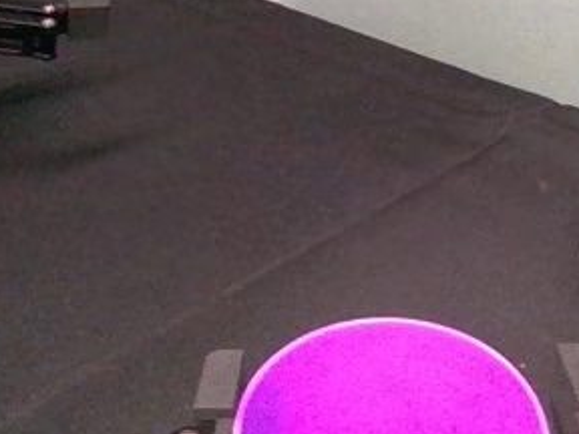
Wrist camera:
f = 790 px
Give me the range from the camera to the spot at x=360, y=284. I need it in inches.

Estimated at 13.2 inches.

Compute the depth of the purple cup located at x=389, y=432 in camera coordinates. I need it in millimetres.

Its depth is about 176 millimetres.

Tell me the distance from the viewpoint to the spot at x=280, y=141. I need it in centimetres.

It's roughly 44.4 centimetres from the lens.

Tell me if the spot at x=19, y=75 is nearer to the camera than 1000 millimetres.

Yes.

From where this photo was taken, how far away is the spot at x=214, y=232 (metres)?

Looks like 0.370 metres.

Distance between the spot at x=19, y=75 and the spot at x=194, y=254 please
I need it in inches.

Just about 9.7 inches.

